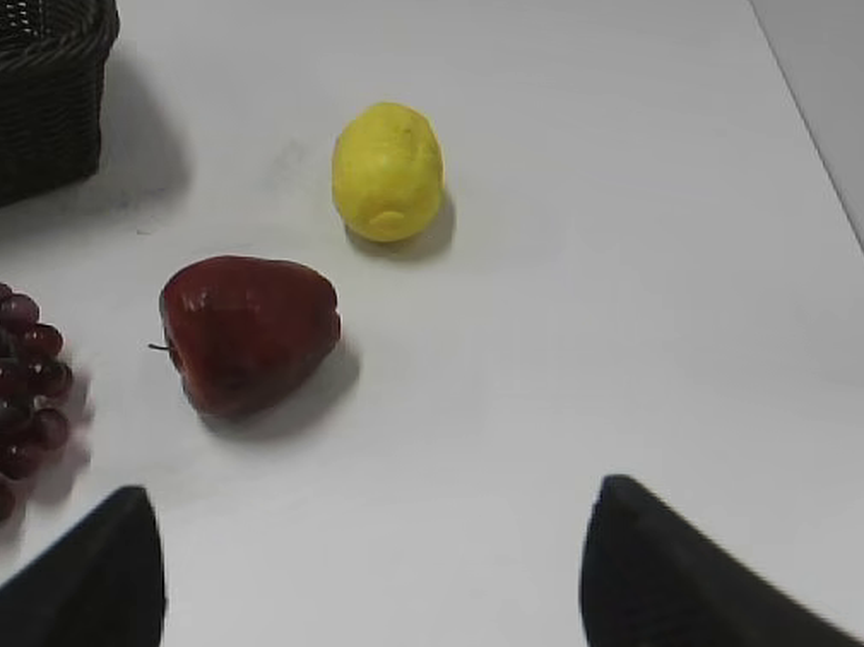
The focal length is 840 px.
Question: After spinning the image a half circle, would the dark red apple lie left or right of centre? Return JSON.
Answer: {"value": "right"}

Question: With x counting up from the image's left edge, would assigning the dark red apple's x to the lemon by mistake give an x that is too small or too large? Return JSON.
Answer: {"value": "too small"}

